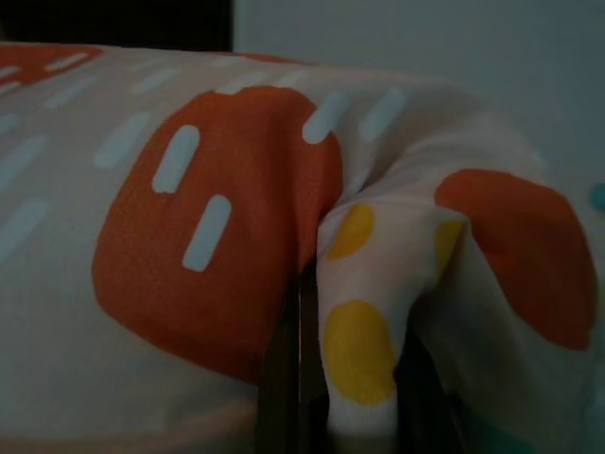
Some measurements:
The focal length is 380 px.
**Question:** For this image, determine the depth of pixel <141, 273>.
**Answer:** About 0.083 m.

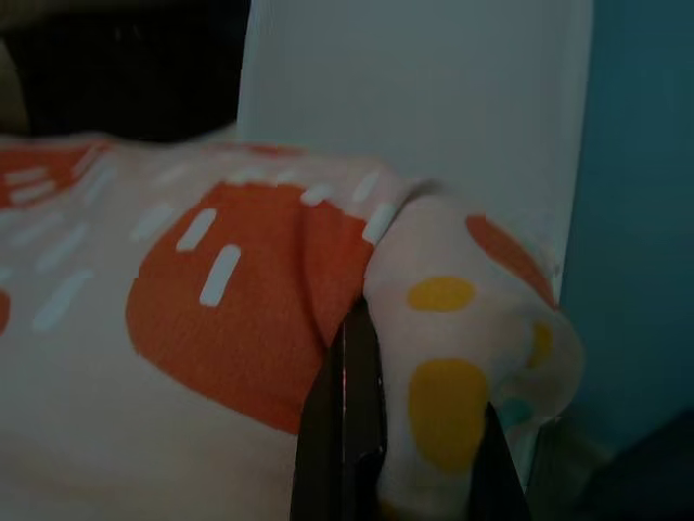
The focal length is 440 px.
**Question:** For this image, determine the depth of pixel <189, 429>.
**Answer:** About 0.098 m.

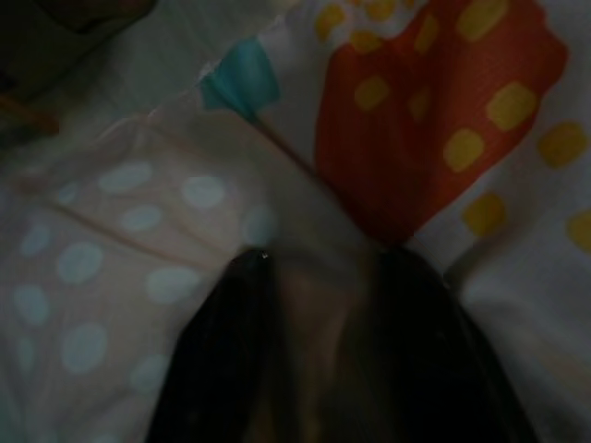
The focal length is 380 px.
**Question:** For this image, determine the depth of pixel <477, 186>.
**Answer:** About 0.083 m.

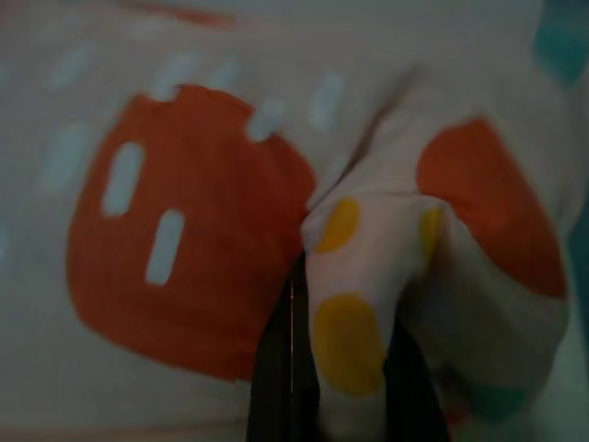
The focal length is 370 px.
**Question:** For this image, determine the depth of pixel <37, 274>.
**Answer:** About 0.093 m.

